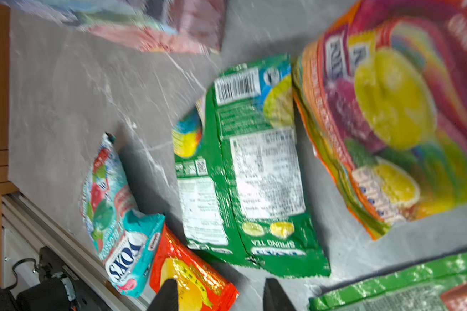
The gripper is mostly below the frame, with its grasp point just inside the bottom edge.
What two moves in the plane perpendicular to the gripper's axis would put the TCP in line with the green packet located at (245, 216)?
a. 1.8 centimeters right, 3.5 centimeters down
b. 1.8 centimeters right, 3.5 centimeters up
a. 1.8 centimeters right, 3.5 centimeters down
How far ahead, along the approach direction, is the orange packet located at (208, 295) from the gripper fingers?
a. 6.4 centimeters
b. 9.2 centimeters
b. 9.2 centimeters
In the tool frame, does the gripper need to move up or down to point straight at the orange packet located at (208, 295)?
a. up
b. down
b. down
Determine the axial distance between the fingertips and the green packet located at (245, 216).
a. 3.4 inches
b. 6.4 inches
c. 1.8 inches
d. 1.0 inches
a. 3.4 inches
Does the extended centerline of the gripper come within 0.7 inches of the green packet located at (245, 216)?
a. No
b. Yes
a. No
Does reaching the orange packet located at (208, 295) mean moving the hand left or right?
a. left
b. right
a. left
